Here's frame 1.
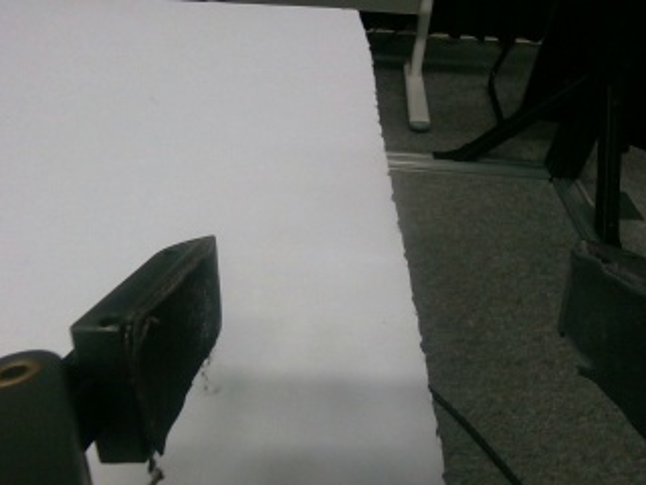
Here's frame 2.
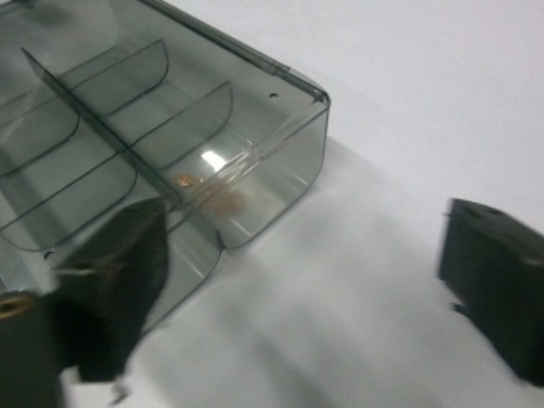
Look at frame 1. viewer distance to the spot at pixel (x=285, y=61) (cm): 30.3
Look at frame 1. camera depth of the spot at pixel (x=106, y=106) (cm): 25.1
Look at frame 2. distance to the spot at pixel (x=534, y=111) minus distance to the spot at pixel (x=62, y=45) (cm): -6.3
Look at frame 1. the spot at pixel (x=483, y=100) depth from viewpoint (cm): 155.7
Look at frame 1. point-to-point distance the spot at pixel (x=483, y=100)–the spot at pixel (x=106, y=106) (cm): 154.7
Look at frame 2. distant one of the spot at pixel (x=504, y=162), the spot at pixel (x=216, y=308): spot at pixel (x=504, y=162)
